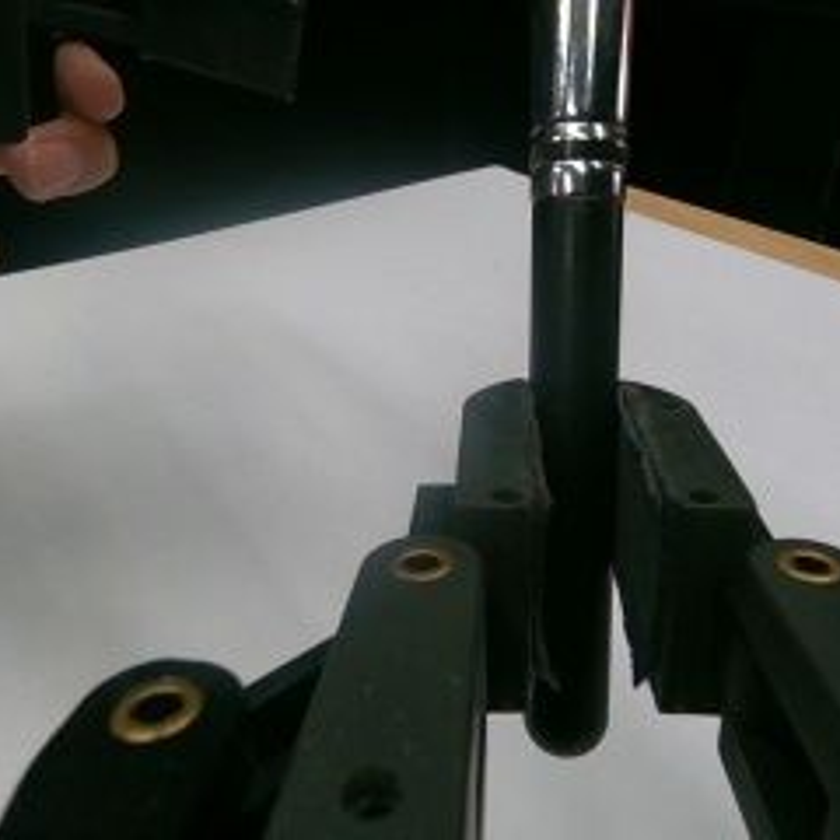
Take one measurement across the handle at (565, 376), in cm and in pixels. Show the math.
Actual size ≈ 1.0 cm
Edges: (528, 376), (616, 378)
Size in pixels = √((616 - 528)² + (378 - 376)²) = 88 px
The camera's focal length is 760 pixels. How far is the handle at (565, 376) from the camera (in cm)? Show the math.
Distance = focal length × actual size / size in pixels = 760 × 1.0 / 88 = 8.6 cm
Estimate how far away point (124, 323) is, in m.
0.377
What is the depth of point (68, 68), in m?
0.181
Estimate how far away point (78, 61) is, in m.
0.182
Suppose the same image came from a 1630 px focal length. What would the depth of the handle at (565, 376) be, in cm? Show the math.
Distance = focal length × actual size / size in pixels = 1630 × 1.0 / 88 = 18.5 cm
